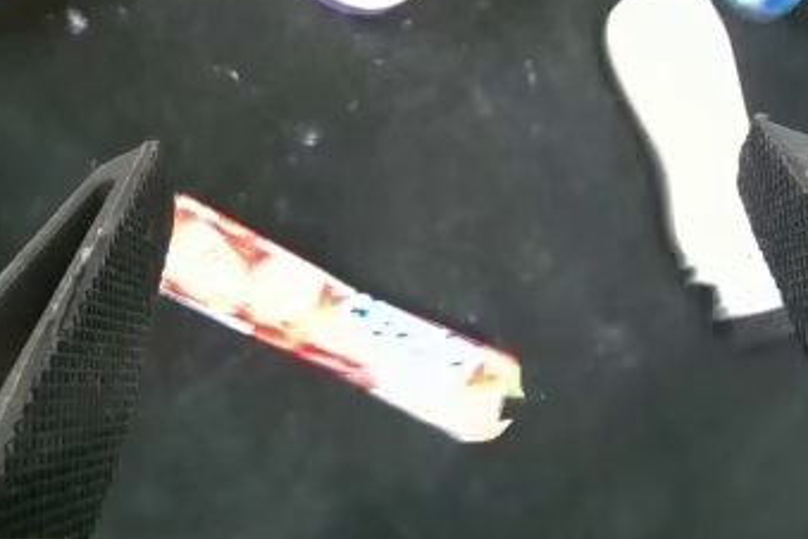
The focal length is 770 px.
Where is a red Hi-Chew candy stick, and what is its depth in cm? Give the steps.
Position in the image: (234, 277)
Edges: (316, 364), (353, 289)
Apparent size = sqrt((353 - 316)^2 + (364 - 289)^2) = 84 px
Actual size ≈ 2.8 cm
Depth = focal length * actual size / apparent size = 770 * 2.8 / 84 = 25.7 cm
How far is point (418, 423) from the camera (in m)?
0.26
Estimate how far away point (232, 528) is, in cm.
23.4
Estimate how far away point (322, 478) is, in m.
0.25
